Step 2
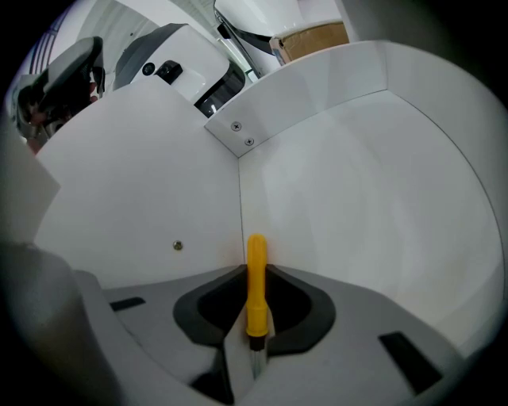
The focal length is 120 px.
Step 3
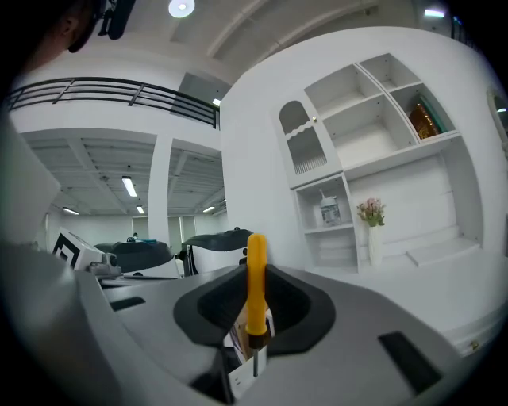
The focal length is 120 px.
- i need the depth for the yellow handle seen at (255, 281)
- about 10.3 centimeters
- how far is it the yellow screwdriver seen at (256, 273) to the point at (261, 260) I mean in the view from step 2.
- about 1.3 centimeters
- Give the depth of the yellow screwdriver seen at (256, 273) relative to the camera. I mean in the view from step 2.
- about 10.5 centimeters
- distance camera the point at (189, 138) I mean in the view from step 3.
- about 150.9 centimeters
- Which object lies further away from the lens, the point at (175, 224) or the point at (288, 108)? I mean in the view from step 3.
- the point at (175, 224)
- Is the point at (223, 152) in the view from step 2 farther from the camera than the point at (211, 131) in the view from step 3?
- no
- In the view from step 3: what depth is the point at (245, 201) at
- about 137.7 centimeters
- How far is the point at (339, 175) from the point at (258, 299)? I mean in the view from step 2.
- about 14.6 centimeters
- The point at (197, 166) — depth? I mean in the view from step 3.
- about 253.9 centimeters
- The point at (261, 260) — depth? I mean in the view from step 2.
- about 10.9 centimeters
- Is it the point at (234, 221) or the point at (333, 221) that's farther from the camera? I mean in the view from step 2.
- the point at (234, 221)
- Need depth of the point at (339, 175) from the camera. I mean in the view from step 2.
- about 10.4 centimeters
